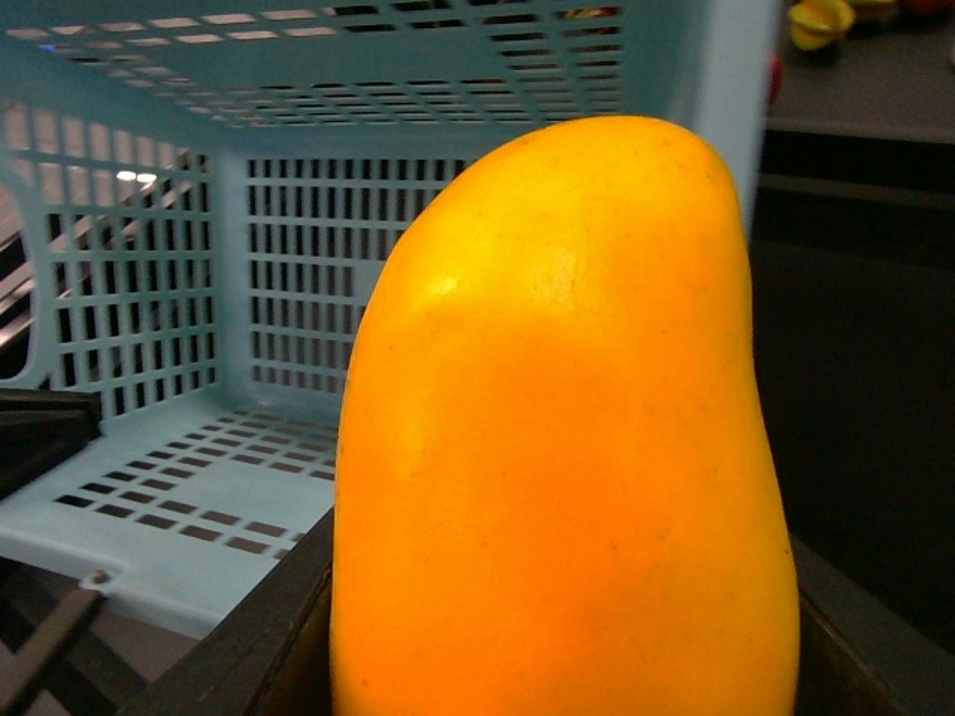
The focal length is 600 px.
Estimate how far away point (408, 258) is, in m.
0.071
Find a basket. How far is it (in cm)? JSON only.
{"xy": [220, 164], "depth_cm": 41.0}
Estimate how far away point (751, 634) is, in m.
0.061
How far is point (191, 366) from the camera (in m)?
0.419
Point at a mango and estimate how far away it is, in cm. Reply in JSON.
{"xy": [561, 537], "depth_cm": 6.1}
